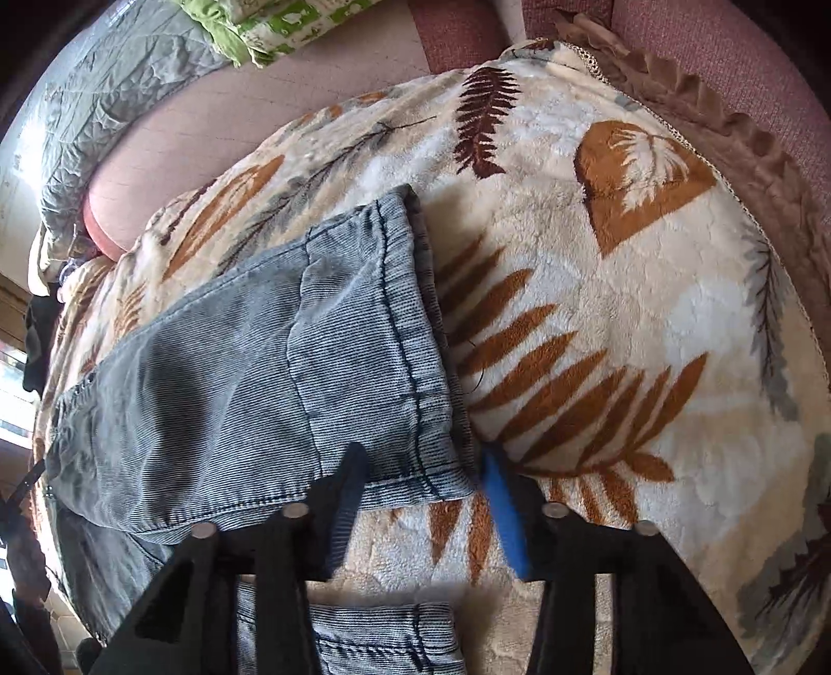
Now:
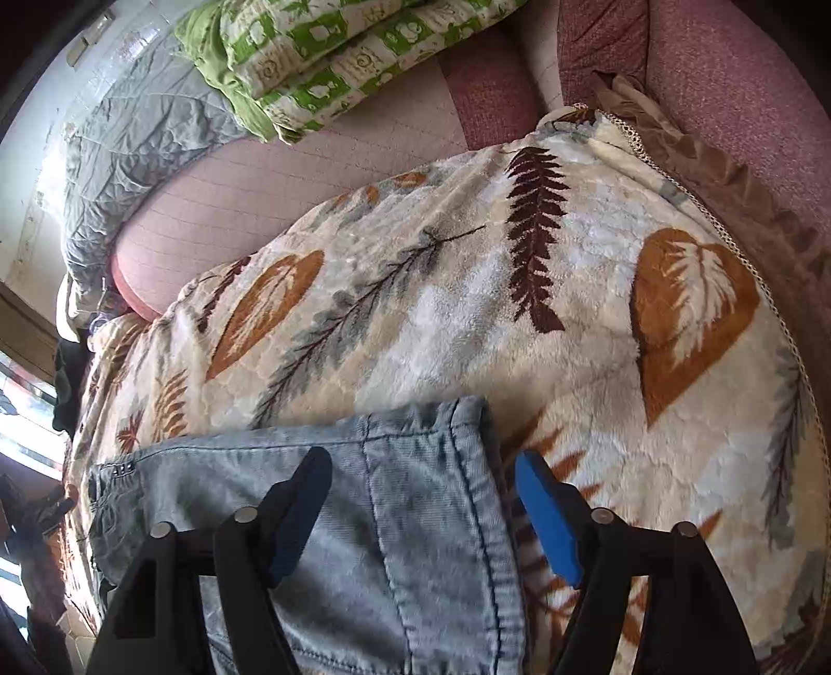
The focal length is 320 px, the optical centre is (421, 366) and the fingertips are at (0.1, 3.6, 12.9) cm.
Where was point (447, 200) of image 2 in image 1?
[403, 103]
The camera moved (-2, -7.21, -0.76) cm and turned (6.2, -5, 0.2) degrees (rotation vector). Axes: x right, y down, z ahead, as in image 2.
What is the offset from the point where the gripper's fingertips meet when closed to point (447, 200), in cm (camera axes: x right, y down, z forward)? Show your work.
Same point in image 1: (403, 103)
Lens distortion: too large to triangulate
Depth ≈ 25.4 cm
Right of the camera ≈ 2.4 cm
Down from the camera ≈ -14.6 cm
Offset = (right, down, depth) - fingertips = (2.4, -14.6, 25.4) - (0.1, 3.6, 12.9) = (2.3, -18.2, 12.5) cm
If I closed now, would that point be between the fingertips? no
